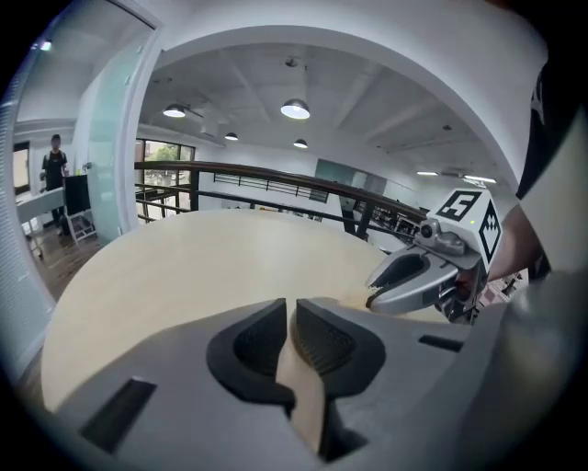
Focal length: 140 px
> What depth would a depth sensor at the camera report for the point at (335, 145), in millimeters?
~5115 mm
> What depth would a depth sensor at the camera report for the point at (238, 259), in millimeters?
~329 mm
> What depth would a depth sensor at the camera report for the point at (344, 246), in millimeters?
~519 mm
> What depth would a depth sensor at the camera report for the point at (214, 212), in millimeters?
~596 mm
> What depth would a depth sensor at the camera report for the point at (417, 203), in millimeters?
~5771 mm
